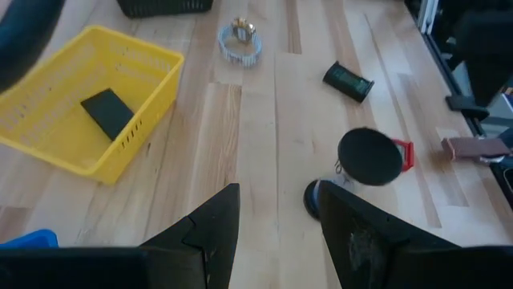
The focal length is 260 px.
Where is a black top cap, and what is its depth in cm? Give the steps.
Location: (369, 155)
Endpoints: (342, 139), (397, 175)
Span in pixels = √((397 − 342)² + (175 − 139)²) = 66 px
Real span ≈ 4.5 cm
Distance from the camera = focal length × real span ÷ span in pixels = 260 × 4.5 ÷ 66 = 17.7 cm
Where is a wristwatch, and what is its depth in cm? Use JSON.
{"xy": [241, 30], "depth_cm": 36.2}
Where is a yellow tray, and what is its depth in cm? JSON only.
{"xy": [106, 60], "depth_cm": 30.0}
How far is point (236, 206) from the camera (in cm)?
9.1
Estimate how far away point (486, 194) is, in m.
0.303
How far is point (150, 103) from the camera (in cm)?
23.9
